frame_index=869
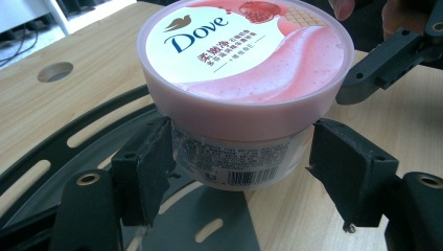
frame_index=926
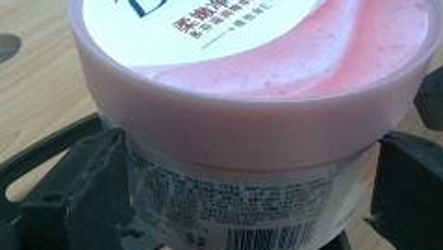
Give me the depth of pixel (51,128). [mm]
About 263 mm.
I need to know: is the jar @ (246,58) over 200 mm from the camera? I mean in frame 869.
No.
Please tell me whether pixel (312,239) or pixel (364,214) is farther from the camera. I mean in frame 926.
Pixel (364,214).
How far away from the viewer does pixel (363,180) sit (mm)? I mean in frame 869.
About 63 mm.
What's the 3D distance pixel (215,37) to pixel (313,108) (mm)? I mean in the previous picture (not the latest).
About 45 mm.
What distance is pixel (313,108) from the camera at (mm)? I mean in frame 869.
About 75 mm.
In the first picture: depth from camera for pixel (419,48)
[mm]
About 109 mm.
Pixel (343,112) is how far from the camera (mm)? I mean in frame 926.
About 73 mm.
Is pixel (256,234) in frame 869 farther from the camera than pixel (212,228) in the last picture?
Yes.
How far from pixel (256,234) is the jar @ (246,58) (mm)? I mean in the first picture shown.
About 145 mm.
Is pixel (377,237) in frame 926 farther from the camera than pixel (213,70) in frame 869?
Yes.
